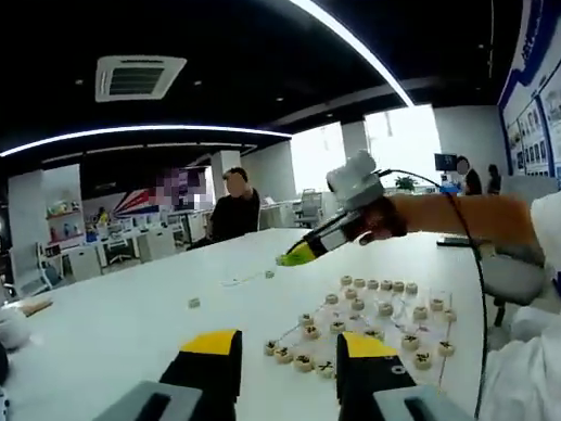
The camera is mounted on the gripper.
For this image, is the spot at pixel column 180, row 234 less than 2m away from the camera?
no
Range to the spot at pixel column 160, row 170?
5.38m
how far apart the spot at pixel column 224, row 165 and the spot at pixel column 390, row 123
4.44m
